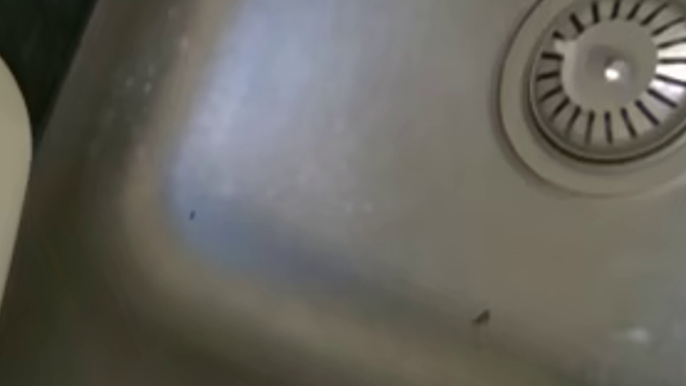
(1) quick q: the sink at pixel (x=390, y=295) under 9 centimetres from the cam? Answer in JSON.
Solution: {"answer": false}
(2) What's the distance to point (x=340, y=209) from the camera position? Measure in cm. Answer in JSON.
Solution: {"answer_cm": 18}
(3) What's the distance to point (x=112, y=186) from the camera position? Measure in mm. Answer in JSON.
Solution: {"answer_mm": 171}
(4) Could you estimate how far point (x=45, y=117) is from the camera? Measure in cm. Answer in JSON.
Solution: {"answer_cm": 16}
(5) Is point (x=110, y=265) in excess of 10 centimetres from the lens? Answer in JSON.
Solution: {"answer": true}
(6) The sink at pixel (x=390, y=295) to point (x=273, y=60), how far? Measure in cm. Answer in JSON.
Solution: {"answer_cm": 6}
